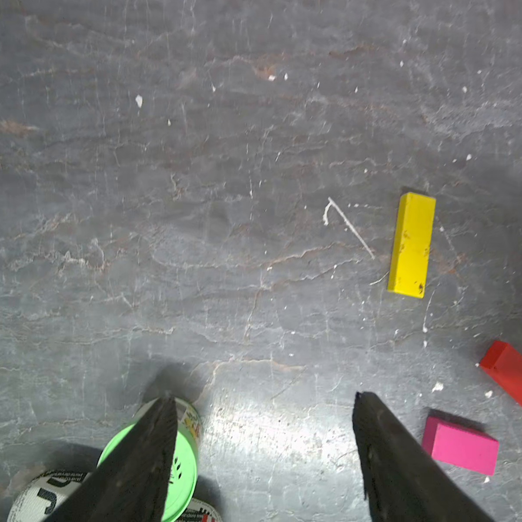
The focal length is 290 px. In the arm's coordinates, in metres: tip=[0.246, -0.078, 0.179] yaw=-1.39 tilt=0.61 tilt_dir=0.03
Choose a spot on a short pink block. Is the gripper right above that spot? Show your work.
Short pink block: pixel (456, 444)
Spot straight below the gripper: (246, 337)
Gap right in the image ≈ 0.183 m
Gap up in the image ≈ -0.088 m
Image right, in the arm's axes = (cos(yaw), sin(yaw)) = (cos(-1.39), sin(-1.39)) = (0.180, -0.984)
Image up, in the arm's axes = (-sin(yaw), cos(yaw)) = (0.984, 0.180)
Move = gap right × image right + gap up × image up = 0.183 × (0.180, -0.984) + (-0.088) × (0.984, 0.180) = (-0.054, -0.196) m
Target = tip + move = (0.246, -0.078) + (-0.054, -0.196) = (0.192, -0.274) m
Distance to move = √((-0.054)² + (-0.196)²) = 0.203 m
Lined up (within 0.02 m)? 0.203 ≥ 0.02, so no
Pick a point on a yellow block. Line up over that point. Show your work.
Yellow block: pixel (416, 212)
Spot straight below the gripper: (246, 337)
Gap right in the image ≈ 0.157 m
Gap up in the image ≈ 0.104 m
Image right, in the arm's axes = (cos(yaw), sin(yaw)) = (cos(-1.39), sin(-1.39)) = (0.180, -0.984)
Image up, in the arm's axes = (-sin(yaw), cos(yaw)) = (0.984, 0.180)
Move = gap right × image right + gap up × image up = 0.157 × (0.180, -0.984) + 0.104 × (0.984, 0.180) = (0.131, -0.136) m
Target = tip + move = (0.246, -0.078) + (0.131, -0.136) = (0.377, -0.214) m
Distance to move = √(0.131² + (-0.136)²) = 0.189 m
Already lined up (within 0.02 m)? 0.189 ≥ 0.02, so no
